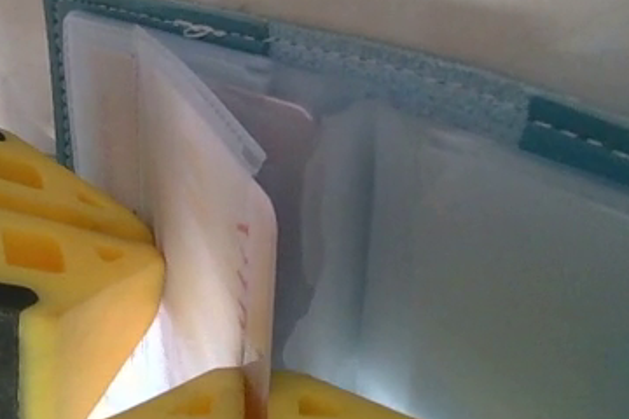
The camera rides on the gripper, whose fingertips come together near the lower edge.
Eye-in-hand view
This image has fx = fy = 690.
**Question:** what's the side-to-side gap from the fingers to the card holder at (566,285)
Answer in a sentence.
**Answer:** Taken left-right from the claw, the card holder at (566,285) is located 0.037 m to the right.

